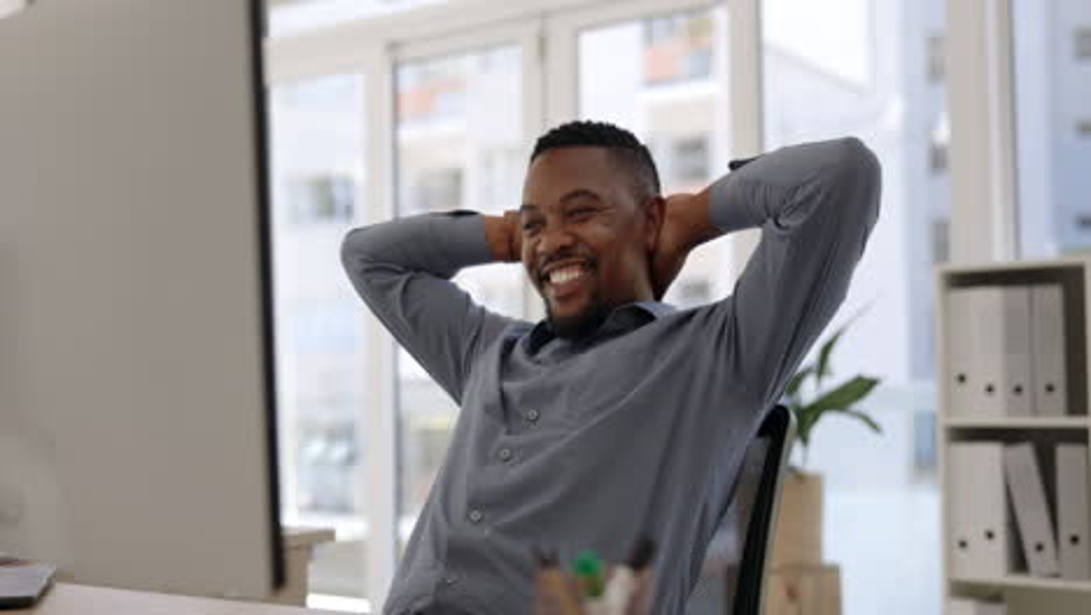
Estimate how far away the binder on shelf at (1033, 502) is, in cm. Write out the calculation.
Edges: (1015, 444), (1046, 576)
Actual size ≈ 31.1 cm
Apparent size = √((1046 - 1015)² + (576 - 444)²) = 136 px
Focal length ≈ 1240 px
Distance = focal length × actual size / apparent size = 1240 × 31.1 / 136 = 283.6 cm
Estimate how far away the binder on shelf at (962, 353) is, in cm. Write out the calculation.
Edges: (961, 290), (963, 416)
Actual size ≈ 29.8 cm
Apparent size = √((963 - 961)² + (416 - 290)²) = 126 px
Distance = focal length × actual size / apparent size = 1240 × 29.8 / 126 = 293.3 cm
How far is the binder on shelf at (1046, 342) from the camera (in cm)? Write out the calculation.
Edges: (1046, 284), (1050, 416)
Actual size ≈ 30.2 cm
Apparent size = √((1050 - 1046)² + (416 - 284)²) = 132 px
Distance = focal length × actual size / apparent size = 1240 × 30.2 / 132 = 283.7 cm
